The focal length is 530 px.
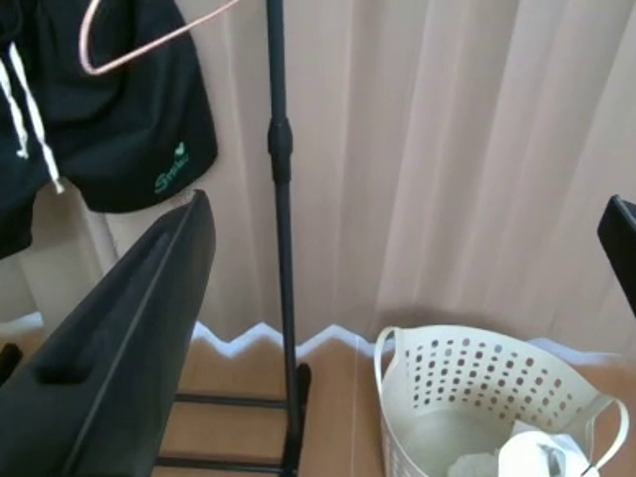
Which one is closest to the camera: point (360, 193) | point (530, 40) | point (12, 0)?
point (12, 0)

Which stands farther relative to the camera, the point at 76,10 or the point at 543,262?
the point at 543,262

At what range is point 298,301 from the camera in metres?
1.379

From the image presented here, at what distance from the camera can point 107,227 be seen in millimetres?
1206

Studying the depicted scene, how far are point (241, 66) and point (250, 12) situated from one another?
10.0 cm

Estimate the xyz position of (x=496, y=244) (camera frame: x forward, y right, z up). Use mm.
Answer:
(1185, 411, -13)

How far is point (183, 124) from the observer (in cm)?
91.6

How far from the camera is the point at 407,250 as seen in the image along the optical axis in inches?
48.47

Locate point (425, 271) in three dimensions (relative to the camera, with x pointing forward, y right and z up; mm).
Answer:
(1273, 265, -81)

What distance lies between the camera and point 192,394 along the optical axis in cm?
133.1

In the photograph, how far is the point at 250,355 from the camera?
143.2 centimetres

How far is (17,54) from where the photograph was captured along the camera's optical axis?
0.683 m

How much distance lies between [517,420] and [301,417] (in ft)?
1.651

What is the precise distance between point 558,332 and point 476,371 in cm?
36.3

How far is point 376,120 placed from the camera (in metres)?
1.014

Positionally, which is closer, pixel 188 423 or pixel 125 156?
pixel 125 156

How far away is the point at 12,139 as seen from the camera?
73.1cm

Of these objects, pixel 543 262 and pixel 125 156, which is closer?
pixel 125 156

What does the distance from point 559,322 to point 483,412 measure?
0.340m

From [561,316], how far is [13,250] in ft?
3.991

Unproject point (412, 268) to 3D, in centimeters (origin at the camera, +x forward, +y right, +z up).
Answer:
(126.8, 23.1, -7.3)

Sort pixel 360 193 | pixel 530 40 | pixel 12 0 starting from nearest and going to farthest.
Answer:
pixel 12 0 → pixel 530 40 → pixel 360 193

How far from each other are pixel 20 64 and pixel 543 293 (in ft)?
3.806
